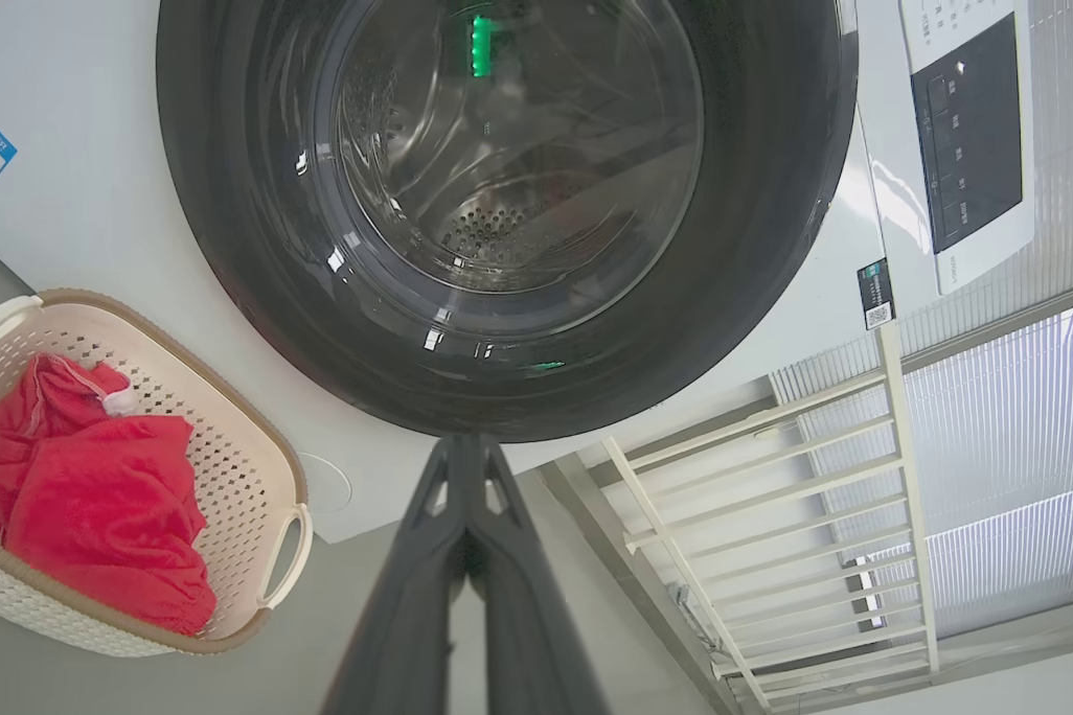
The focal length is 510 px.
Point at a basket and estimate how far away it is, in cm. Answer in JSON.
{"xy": [72, 322], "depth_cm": 40.6}
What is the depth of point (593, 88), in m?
0.385
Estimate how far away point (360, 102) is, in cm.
40.7
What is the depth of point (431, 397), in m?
0.460
